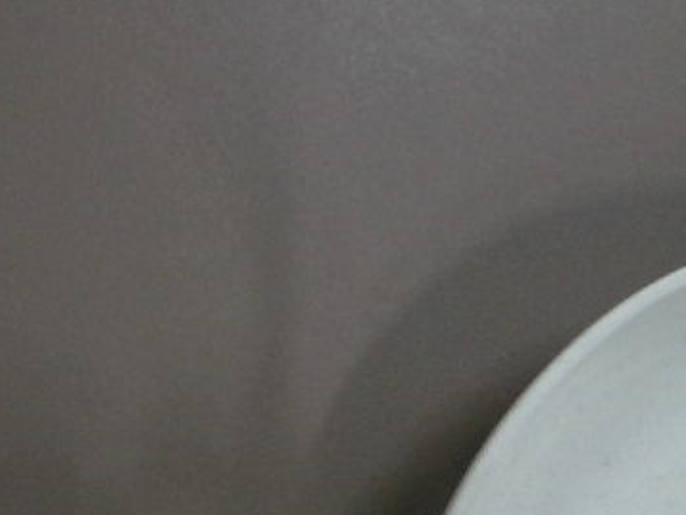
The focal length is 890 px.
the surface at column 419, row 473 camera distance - 7 inches
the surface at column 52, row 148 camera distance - 6 inches
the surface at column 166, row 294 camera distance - 6 inches
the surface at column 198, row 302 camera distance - 6 inches
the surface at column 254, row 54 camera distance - 7 inches
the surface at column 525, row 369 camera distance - 7 inches
